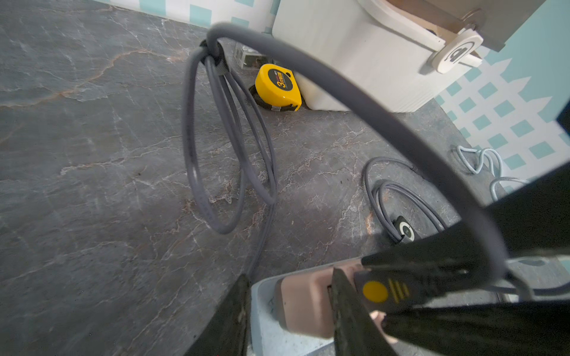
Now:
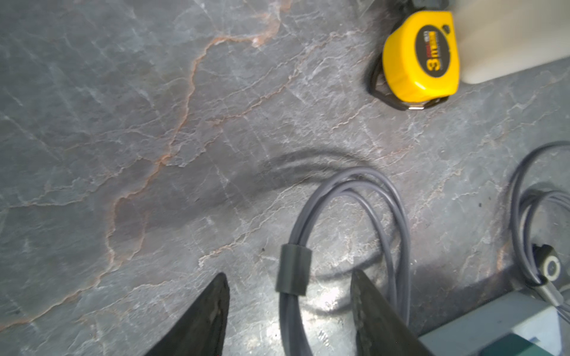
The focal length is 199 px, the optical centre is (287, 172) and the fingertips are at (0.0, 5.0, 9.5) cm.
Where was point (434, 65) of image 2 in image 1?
[282, 85]
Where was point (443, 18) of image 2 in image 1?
[286, 70]
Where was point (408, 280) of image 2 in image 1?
[285, 225]
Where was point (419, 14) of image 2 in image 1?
[270, 64]
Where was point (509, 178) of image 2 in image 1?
[359, 170]
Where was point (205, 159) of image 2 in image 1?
[105, 102]
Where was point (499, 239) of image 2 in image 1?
[363, 210]
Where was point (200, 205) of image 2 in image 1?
[85, 128]
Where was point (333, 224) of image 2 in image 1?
[213, 168]
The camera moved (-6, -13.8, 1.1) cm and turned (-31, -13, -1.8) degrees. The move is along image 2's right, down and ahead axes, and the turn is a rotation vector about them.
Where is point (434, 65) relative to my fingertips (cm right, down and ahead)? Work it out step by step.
Same point in image 1: (282, 85)
Lens distortion: small
Corrected for the turn = (282, 85) rotated by (31, 13, 1.8) degrees = (347, -115)
Parallax in y = -115 - 65 = -180 px
Pixels from centre = -115 - 172 = -287 px
Depth = (focal length * move down - pixels from centre * move ahead) / parallax = (199 * (-13.8) - (-287) * 1.1) / (-180) = (-2746.2 - (-315.7)) / (-180) = -2430.5 / (-180) = 13.5 cm
Right of the camera ~ 10.0 cm
Down from the camera ~ -6.8 cm
Offset = (right, down, depth) - fingertips = (10.0, -6.8, 13.5) - (0.0, 5.0, 9.5) = (10.0, -11.8, 4.0) cm
If I closed now, would that point be between the fingertips? no
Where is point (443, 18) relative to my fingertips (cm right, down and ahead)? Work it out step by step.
Same point in image 1: (286, 70)
Lens distortion: small
Corrected for the turn = (286, 70) rotated by (31, 13, 1.8) degrees = (357, -158)
Parallax in y = -158 - 18 = -176 px
Pixels from centre = -158 - 172 = -330 px
Depth = (focal length * move down - pixels from centre * move ahead) / parallax = (199 * (-13.8) - (-330) * 1.1) / (-176) = (-2746.2 - (-363)) / (-176) = -2383.2 / (-176) = 13.5 cm
Right of the camera ~ 10.6 cm
Down from the camera ~ -9.8 cm
Offset = (right, down, depth) - fingertips = (10.6, -9.8, 13.5) - (0.0, 5.0, 9.5) = (10.6, -14.8, 4.0) cm
If I closed now, would that point be between the fingertips? no
